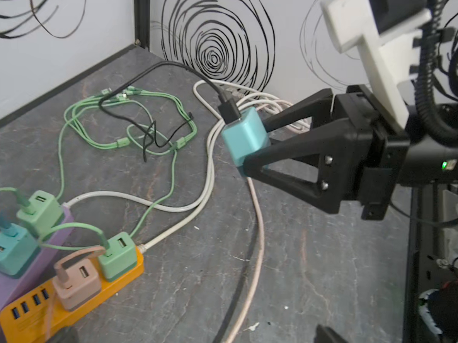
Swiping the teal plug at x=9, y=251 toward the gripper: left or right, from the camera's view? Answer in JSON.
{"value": "right"}
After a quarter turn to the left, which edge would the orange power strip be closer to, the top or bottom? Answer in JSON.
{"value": "bottom"}
